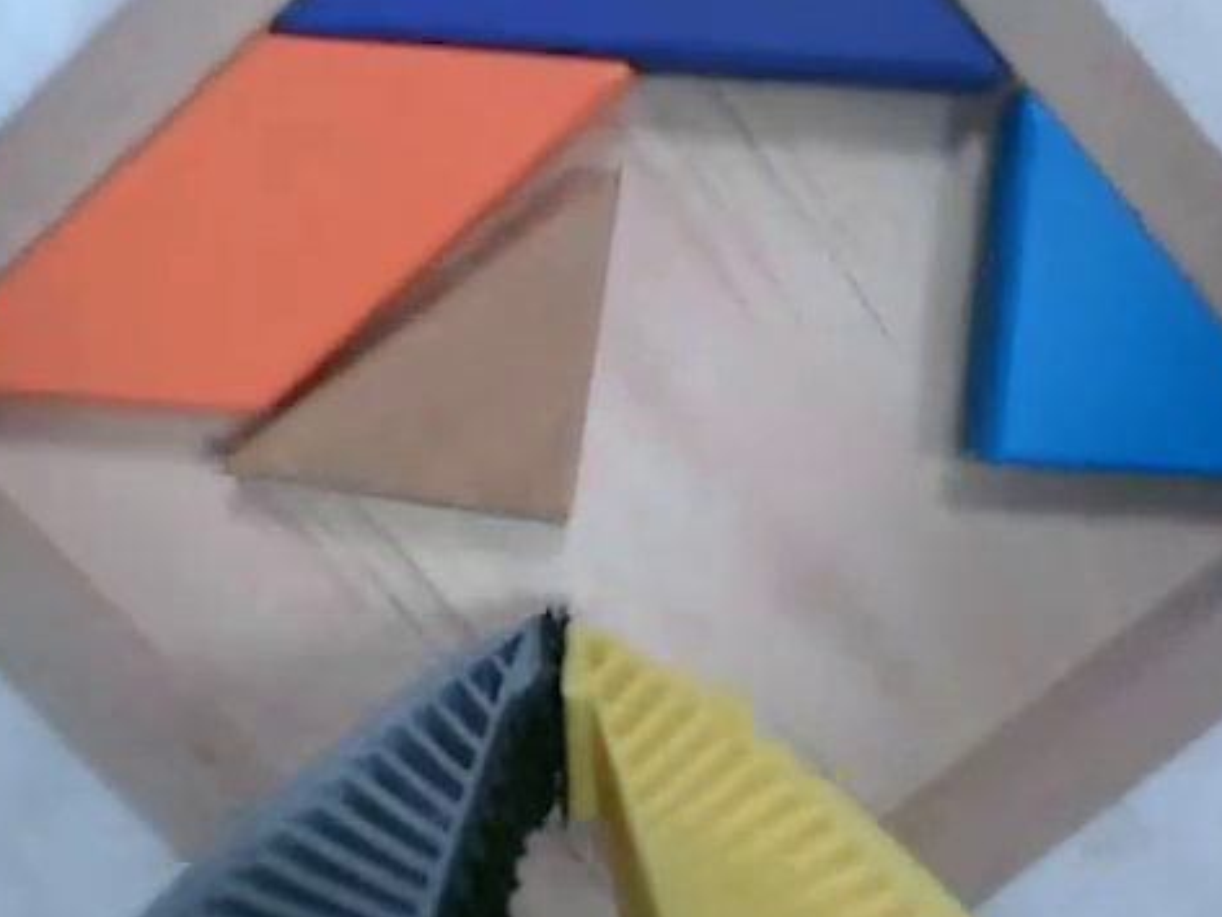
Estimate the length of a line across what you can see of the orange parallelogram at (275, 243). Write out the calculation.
Real span ~ 2.7 cm
Edge pixels: (166, 121), (356, 333)
Span in pixels = sqrt((356 - 166)**2 + (333 - 121)**2) = 285 px
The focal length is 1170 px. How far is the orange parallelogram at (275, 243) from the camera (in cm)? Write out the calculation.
Distance = focal length * real span / span in pixels = 1170 * 2.7 / 285 = 11.1 cm
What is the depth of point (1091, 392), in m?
0.114
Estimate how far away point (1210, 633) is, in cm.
12.0
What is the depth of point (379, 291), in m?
0.116
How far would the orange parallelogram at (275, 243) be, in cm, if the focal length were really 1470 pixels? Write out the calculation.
Distance = focal length * real span / span in pixels = 1470 * 2.7 / 285 = 13.9 cm
